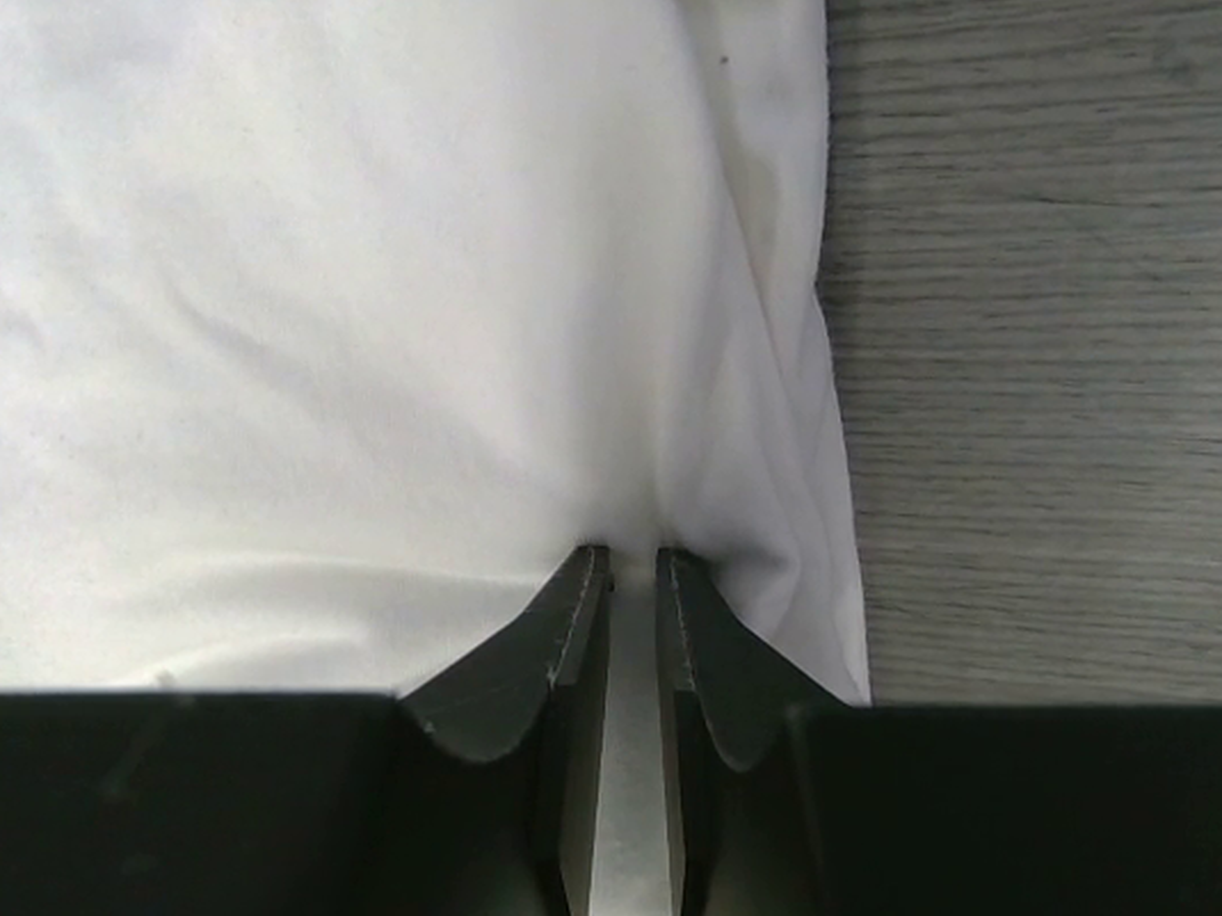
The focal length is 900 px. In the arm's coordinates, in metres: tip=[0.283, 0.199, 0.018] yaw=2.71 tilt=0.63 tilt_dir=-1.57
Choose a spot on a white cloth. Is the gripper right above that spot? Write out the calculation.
White cloth: at (364, 256)
Spot straight below the gripper: (628, 570)
Error right in the image ≈ -0.040 m
Error up in the image ≈ 0.051 m
Image right, in the arm's axes = (cos(yaw), sin(yaw)) = (cos(2.71), sin(2.71)) = (-0.908, 0.418)
Image up, in the arm's axes = (-sin(yaw), cos(yaw)) = (-0.418, -0.908)
Move = error right · image right + error up · image up = -0.040 · (-0.908, 0.418) + 0.051 · (-0.418, -0.908) = (0.015, -0.063) m
Target = tip + move = (0.283, 0.199) + (0.015, -0.063) = (0.298, 0.136) m
Length of the move = √(0.015² + (-0.063)²) = 0.065 m
Lined up (within 0.02 m)? 0.065 ≥ 0.02, so no
